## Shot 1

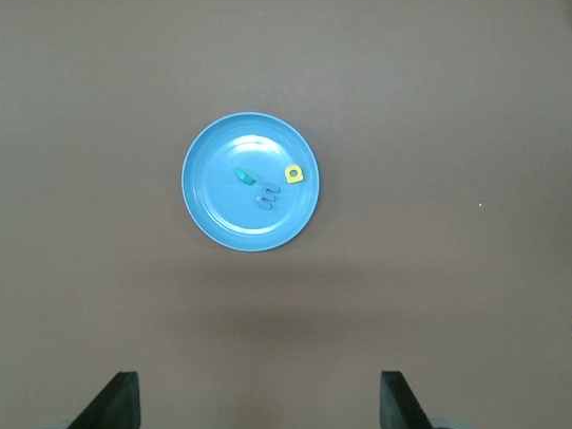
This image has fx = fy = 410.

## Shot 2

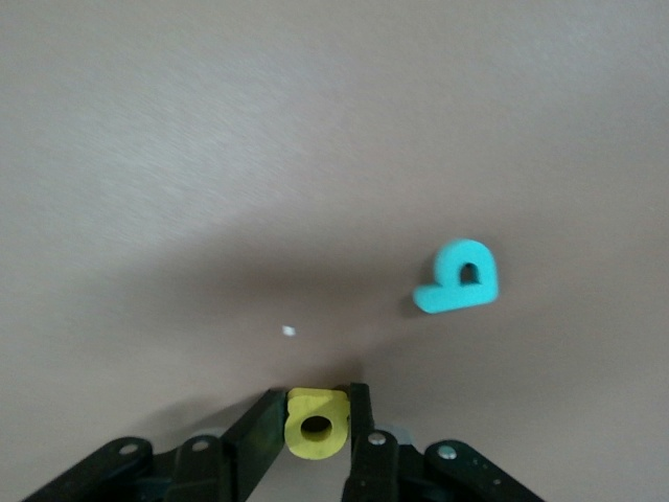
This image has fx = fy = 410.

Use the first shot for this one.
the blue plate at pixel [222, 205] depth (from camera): 23.9 inches
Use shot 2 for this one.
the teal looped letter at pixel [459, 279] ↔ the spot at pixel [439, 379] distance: 1.6 inches
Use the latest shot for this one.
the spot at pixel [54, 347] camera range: 5.5 inches
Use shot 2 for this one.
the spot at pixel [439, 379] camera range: 6.5 inches
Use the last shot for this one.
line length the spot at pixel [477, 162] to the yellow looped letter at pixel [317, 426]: 4.8 inches
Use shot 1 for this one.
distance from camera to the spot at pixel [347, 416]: 25.3 inches
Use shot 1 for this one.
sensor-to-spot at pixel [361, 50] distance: 22.7 inches
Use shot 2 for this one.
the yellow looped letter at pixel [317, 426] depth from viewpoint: 6.2 inches
